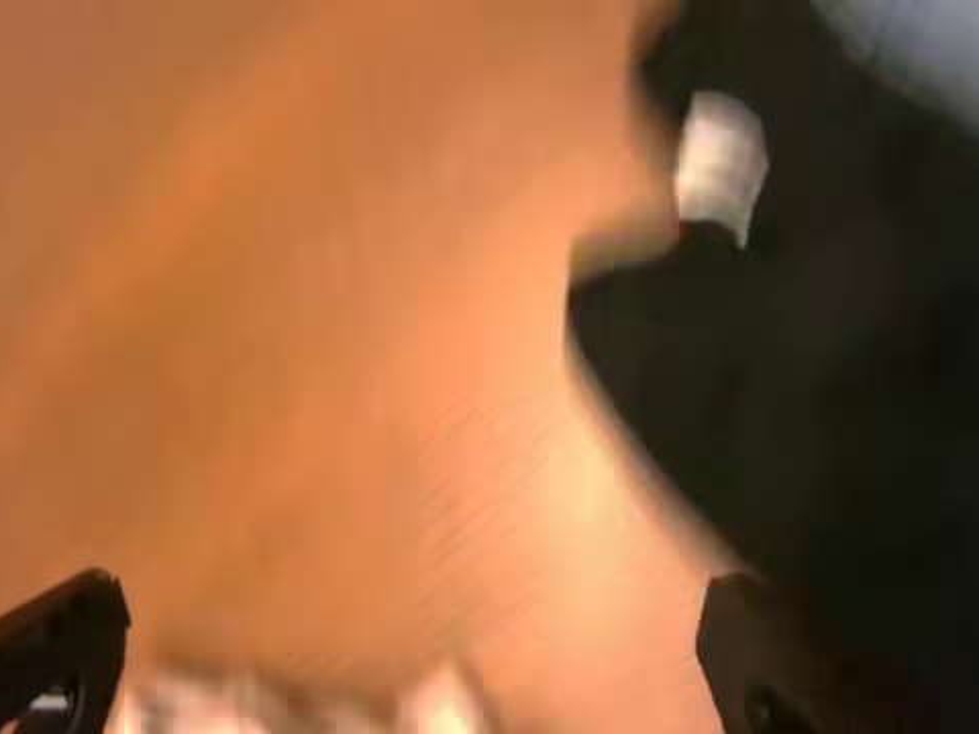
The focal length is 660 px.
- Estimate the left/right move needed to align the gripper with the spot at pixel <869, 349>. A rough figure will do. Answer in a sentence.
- The TCP must translate sideways to align with the spot at pixel <869, 349>, by 181 millimetres right.
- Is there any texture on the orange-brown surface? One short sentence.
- It has blurry diagonal streaks, with some faint fine lines near the middle.
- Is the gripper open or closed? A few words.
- Open, fingers wide apart
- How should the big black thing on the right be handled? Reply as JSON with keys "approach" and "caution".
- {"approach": "move in slowly and get a clearer view before gripping", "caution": "the image is too blurry to tell what it is made of"}
